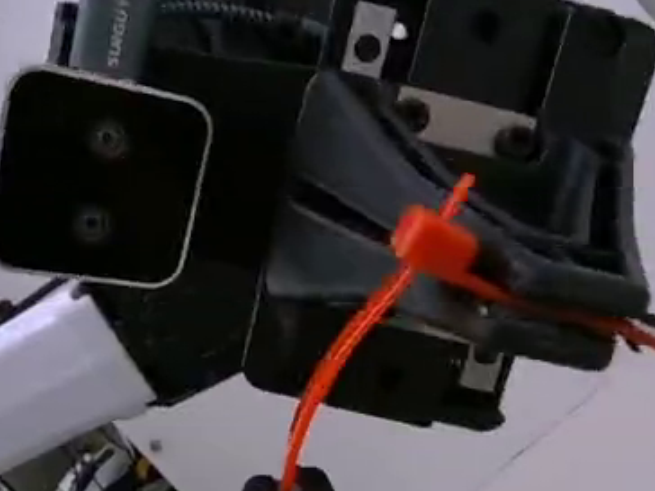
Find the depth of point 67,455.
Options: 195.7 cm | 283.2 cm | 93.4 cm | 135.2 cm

195.7 cm

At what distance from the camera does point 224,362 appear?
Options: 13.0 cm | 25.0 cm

25.0 cm

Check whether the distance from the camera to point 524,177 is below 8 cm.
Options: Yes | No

No

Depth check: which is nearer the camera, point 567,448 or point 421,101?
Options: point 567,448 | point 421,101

point 421,101

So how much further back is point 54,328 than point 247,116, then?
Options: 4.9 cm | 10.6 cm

10.6 cm

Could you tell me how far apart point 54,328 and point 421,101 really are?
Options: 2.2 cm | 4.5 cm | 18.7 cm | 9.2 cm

18.7 cm

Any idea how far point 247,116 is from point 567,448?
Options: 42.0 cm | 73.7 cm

73.7 cm

